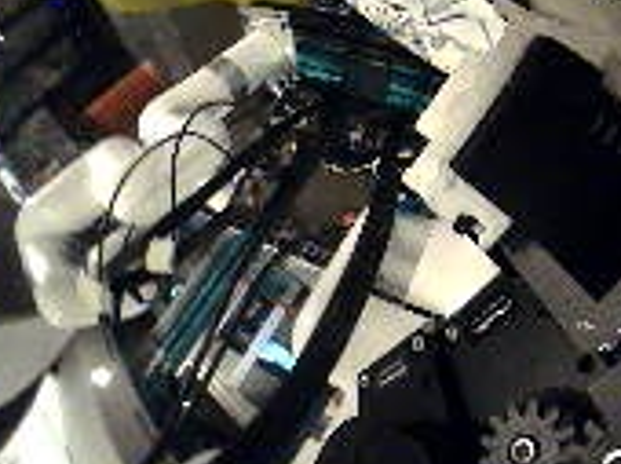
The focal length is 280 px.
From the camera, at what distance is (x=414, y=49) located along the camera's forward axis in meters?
0.304

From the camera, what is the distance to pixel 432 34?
27.1 cm

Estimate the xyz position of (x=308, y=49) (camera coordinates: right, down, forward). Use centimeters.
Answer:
(-1.3, -35.3, 46.7)

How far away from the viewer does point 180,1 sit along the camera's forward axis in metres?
0.646

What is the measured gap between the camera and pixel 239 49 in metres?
0.449

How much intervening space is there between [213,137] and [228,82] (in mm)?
132

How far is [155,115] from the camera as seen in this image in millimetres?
380

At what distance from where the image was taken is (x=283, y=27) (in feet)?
1.449

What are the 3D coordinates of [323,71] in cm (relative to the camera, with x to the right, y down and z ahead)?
(1.9, -32.3, 50.0)

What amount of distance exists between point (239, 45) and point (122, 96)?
227.9 cm

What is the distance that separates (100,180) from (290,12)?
0.427m

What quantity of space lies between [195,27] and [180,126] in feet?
6.517

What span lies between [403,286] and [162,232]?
0.287 metres

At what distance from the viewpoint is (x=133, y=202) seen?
0.332m

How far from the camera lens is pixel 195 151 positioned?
37.9 cm

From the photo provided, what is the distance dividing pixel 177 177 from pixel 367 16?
0.353 meters

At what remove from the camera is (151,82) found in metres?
2.172

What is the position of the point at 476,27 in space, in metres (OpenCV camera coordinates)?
(0.173, -0.204, 0.202)
